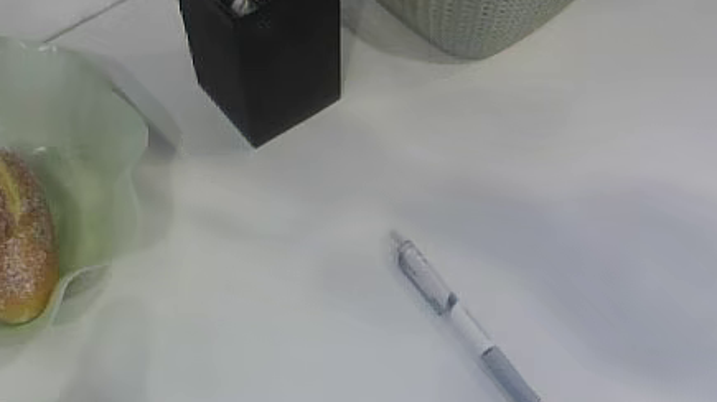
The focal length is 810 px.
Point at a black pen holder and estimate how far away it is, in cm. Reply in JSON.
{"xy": [269, 61], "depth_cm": 47.8}
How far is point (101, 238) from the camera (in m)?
0.49
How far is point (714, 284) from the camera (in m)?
0.48
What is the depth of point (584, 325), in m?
0.47
